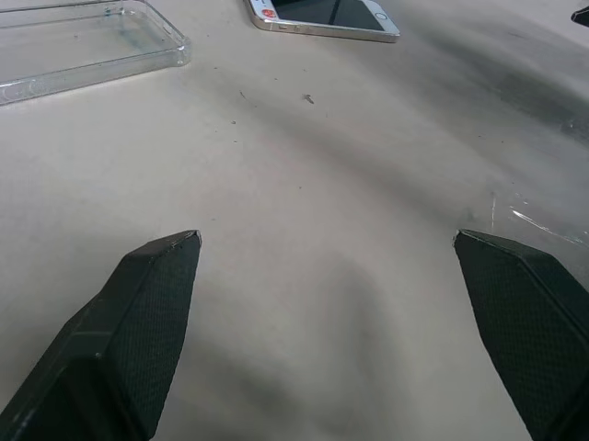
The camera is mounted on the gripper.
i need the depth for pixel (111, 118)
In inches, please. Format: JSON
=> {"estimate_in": 6.1}
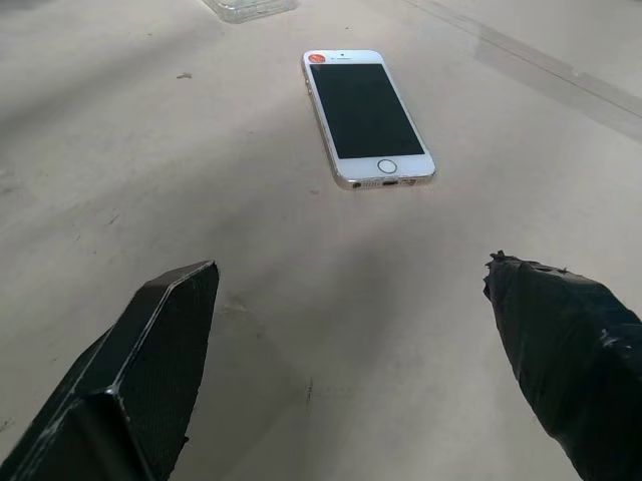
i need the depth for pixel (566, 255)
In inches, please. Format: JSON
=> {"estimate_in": 7.3}
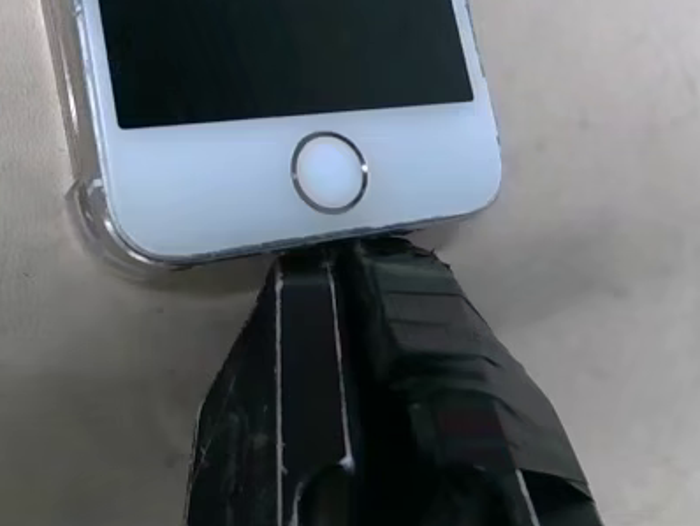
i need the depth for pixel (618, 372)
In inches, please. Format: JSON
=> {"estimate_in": 5.2}
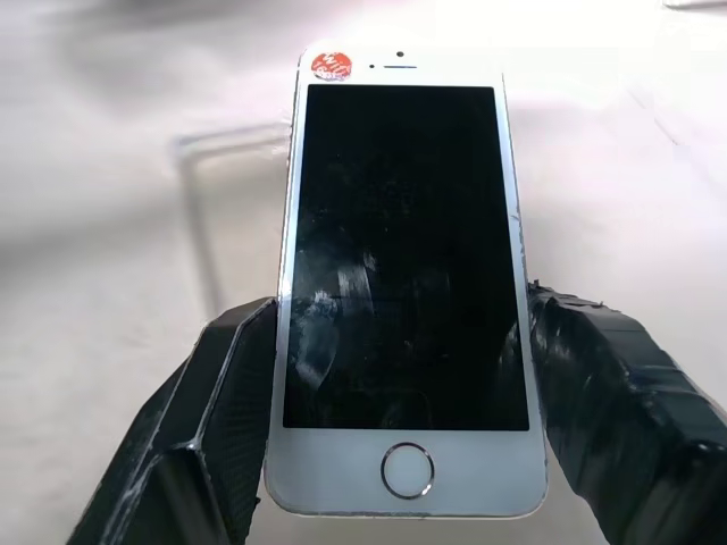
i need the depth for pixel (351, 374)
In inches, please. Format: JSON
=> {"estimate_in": 3.5}
